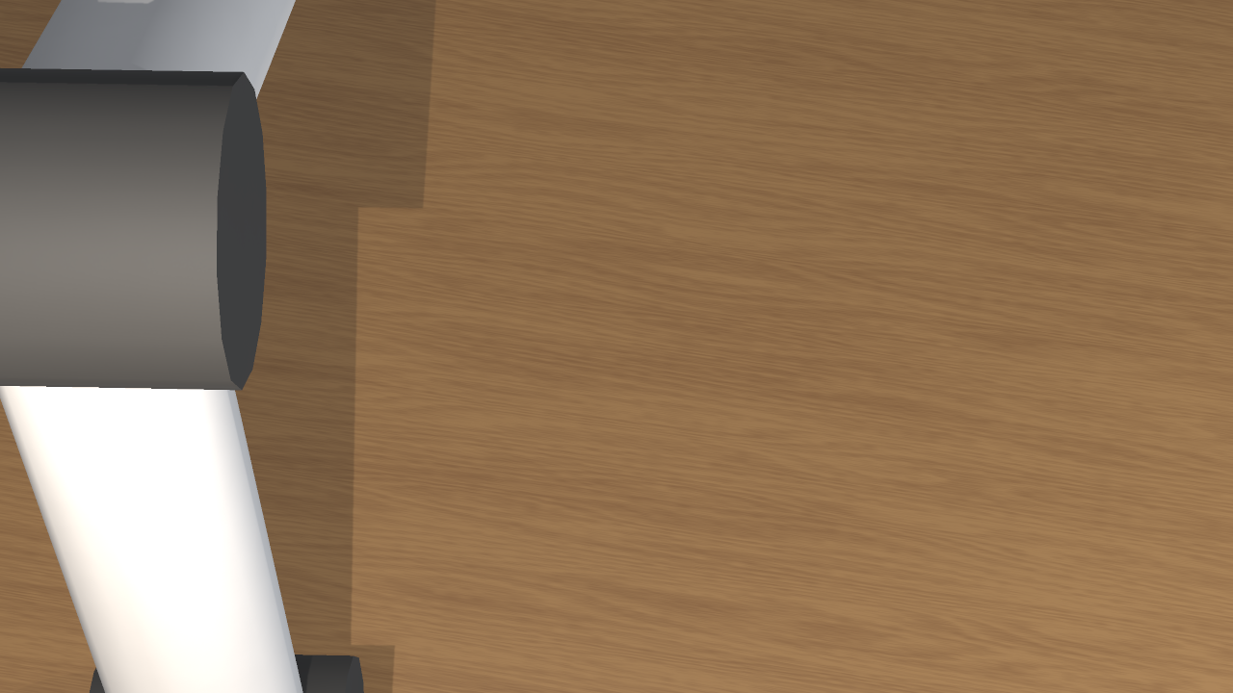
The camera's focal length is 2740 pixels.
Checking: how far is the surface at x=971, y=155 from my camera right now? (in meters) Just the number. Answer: 1.4
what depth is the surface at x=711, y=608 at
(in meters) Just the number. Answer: 1.3
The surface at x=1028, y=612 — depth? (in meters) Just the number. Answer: 1.3
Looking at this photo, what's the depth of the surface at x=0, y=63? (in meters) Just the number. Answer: 1.4
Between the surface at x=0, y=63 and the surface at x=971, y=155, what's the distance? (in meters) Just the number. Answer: 0.5
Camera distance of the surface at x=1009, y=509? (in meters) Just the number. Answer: 1.3
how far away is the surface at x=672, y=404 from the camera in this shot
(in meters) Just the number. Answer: 1.4
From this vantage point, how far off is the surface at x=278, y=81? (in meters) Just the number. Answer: 1.4
